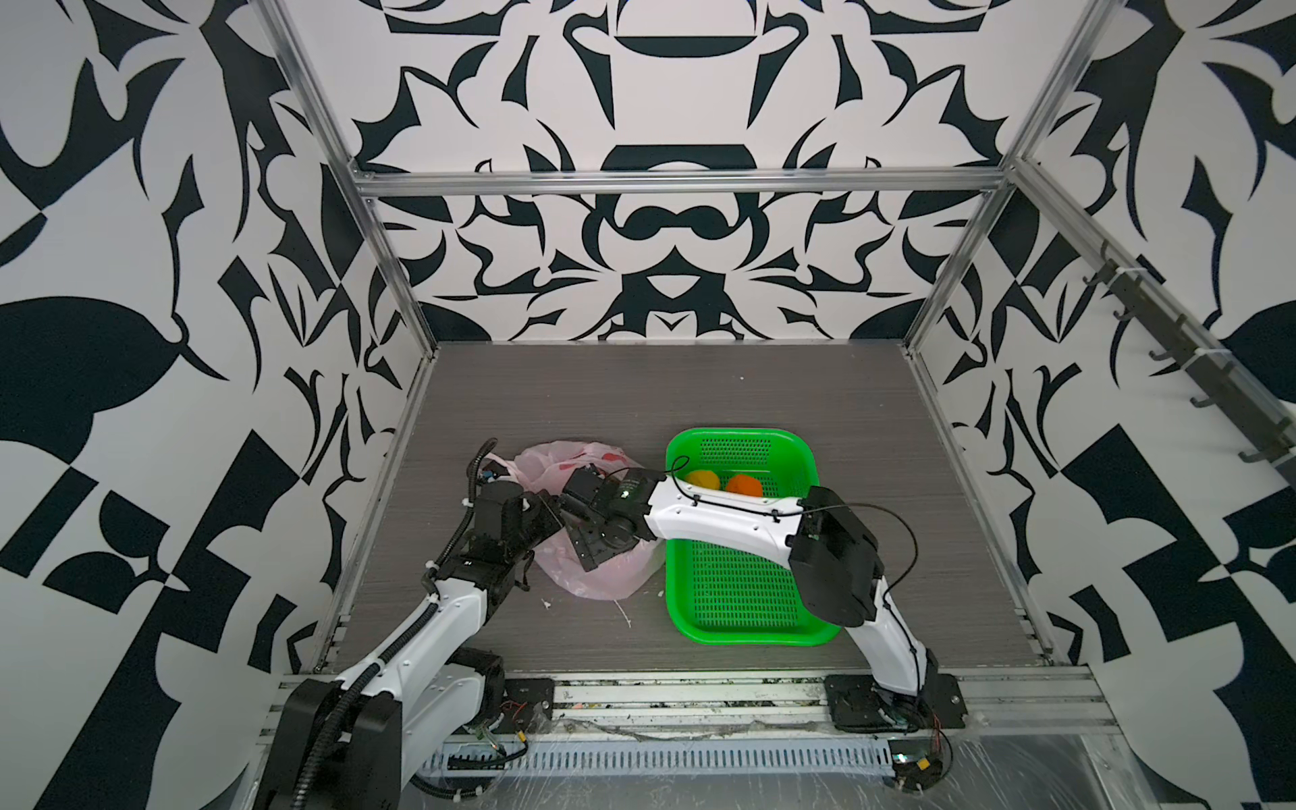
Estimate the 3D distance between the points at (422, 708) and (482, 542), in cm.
19.2
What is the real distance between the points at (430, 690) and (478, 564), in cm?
14.0
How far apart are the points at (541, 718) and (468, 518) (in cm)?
32.1
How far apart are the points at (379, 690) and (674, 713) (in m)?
0.469
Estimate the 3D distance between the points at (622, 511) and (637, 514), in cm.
2.3
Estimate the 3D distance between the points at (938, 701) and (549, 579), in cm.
61.5
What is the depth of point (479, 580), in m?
0.612
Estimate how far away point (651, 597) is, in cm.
85.9
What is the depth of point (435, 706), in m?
0.551
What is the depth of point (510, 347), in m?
1.271
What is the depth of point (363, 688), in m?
0.437
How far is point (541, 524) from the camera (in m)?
0.780
